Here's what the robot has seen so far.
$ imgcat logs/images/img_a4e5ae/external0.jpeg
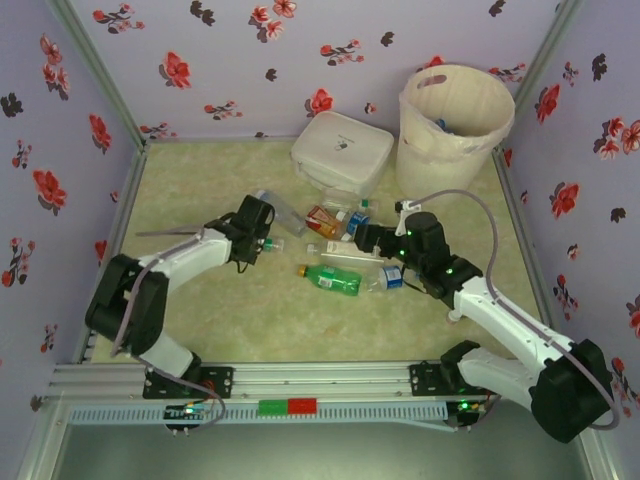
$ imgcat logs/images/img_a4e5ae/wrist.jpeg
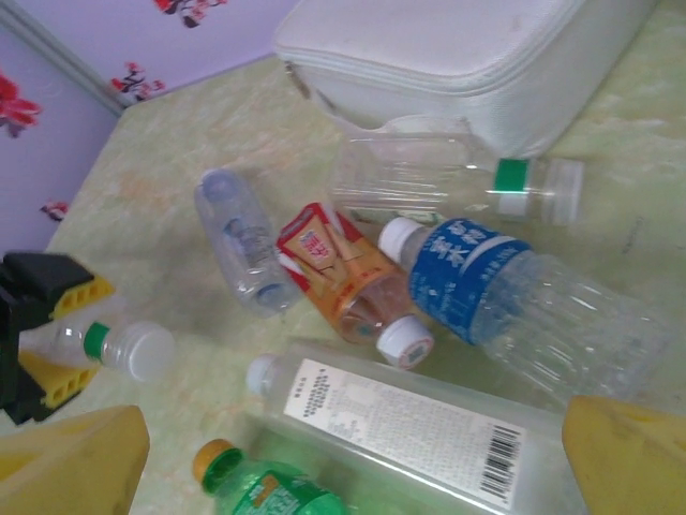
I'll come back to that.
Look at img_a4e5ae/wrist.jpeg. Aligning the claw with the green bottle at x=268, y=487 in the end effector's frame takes four centimetres to the left and thirteen centimetres down.
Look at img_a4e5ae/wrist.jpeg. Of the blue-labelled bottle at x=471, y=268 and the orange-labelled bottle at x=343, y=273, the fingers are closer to the blue-labelled bottle.
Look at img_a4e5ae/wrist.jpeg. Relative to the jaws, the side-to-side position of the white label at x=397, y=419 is two centimetres to the right.
